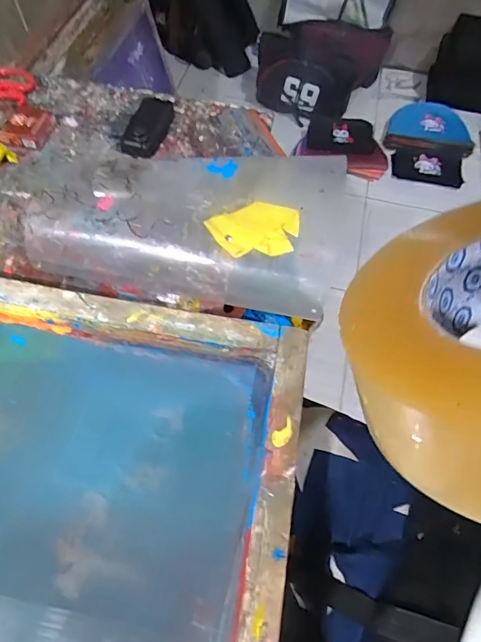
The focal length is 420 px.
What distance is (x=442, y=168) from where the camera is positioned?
1392 millimetres

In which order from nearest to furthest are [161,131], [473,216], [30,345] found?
[473,216], [30,345], [161,131]

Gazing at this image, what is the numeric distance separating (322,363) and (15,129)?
845 millimetres

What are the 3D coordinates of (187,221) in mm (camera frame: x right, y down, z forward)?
(-69, -127, 541)

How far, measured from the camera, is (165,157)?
587mm

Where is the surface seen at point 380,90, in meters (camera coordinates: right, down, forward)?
(0.515, -0.851, 1.577)

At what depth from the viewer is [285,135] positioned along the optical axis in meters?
1.555

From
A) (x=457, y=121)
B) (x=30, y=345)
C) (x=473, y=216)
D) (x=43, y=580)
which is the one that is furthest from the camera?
(x=457, y=121)

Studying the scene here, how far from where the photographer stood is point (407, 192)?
137.2cm

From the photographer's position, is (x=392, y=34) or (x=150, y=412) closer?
(x=150, y=412)

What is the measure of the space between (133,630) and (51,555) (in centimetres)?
9.1

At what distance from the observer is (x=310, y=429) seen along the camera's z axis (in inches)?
18.81

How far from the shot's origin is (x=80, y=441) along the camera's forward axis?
0.395 meters

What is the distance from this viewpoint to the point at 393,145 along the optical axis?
4.661 ft

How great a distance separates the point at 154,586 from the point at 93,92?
2.197 ft

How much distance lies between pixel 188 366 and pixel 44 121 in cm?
42.0

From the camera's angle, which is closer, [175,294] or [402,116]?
[175,294]

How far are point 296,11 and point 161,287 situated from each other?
1.399m

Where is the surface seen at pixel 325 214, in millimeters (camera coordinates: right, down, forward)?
(260, -325, 1304)

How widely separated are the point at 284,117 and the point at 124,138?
1083mm

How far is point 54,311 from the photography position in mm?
425

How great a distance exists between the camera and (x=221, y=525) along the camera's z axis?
37.2cm

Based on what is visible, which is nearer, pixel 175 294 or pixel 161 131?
pixel 175 294
